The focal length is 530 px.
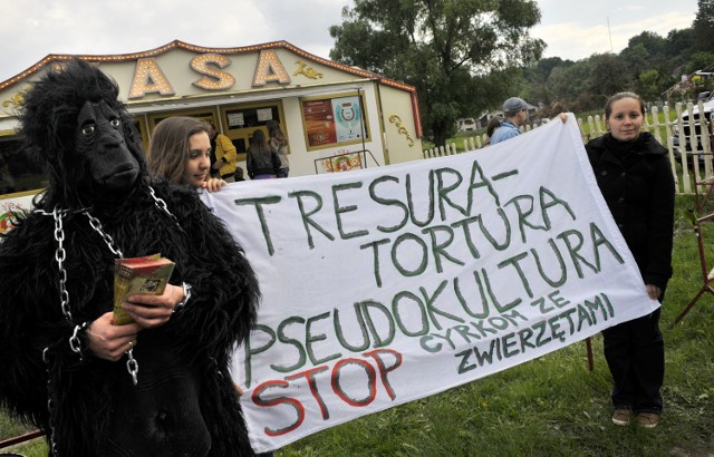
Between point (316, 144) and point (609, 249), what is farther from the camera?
point (316, 144)

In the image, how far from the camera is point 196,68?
12617mm

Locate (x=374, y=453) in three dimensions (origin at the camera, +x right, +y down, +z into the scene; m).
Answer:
(0.10, 1.28, 3.02)

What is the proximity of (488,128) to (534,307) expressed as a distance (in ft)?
11.0

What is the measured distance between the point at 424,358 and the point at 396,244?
569mm

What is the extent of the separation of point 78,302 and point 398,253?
158cm

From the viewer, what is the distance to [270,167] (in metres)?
8.81

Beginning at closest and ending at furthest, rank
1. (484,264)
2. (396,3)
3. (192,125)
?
(192,125)
(484,264)
(396,3)

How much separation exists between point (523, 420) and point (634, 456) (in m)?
0.60

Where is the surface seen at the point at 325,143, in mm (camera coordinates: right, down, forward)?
(-878, -2355, 14570)

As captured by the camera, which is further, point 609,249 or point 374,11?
point 374,11

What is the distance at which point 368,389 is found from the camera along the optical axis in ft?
7.78

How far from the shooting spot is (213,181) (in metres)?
2.32

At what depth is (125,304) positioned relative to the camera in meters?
1.25

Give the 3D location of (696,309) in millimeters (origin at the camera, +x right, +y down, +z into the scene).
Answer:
(2644, 630, 4109)

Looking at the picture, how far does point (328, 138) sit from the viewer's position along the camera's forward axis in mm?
14641

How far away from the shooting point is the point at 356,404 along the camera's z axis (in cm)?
234

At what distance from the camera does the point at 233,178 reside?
9438 millimetres

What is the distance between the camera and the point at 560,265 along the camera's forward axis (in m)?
2.90

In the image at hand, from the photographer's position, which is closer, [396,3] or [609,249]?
[609,249]

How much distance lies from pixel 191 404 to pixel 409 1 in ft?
83.2

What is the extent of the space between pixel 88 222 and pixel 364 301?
1.37 meters

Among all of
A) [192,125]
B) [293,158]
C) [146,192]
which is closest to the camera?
[146,192]
